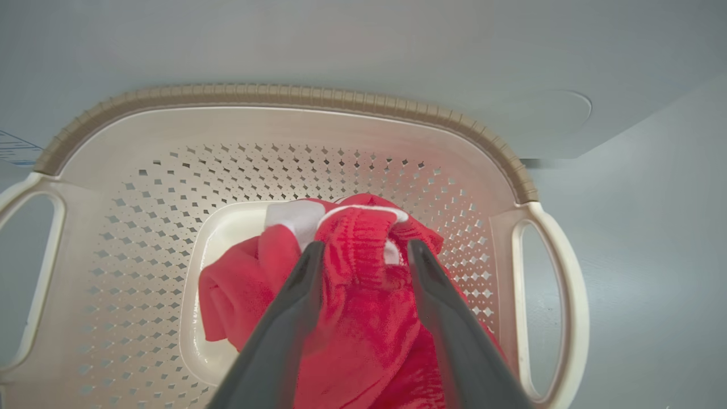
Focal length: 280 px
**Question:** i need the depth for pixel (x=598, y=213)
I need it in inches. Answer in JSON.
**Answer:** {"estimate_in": 11.2}

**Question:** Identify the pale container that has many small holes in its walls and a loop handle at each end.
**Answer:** It is a plastic laundry basket.

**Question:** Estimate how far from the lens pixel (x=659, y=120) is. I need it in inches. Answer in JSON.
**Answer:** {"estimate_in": 12.5}

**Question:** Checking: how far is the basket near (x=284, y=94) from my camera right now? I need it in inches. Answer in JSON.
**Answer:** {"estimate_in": 6.4}

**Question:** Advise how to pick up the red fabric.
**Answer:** Pinch a raised fold and lift gently.

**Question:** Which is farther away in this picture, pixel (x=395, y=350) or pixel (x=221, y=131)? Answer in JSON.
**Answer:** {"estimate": "pixel (x=221, y=131)"}

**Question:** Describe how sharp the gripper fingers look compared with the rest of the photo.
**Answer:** The gripper fingers look blurry and out of focus, while the things beyond them are sharper.

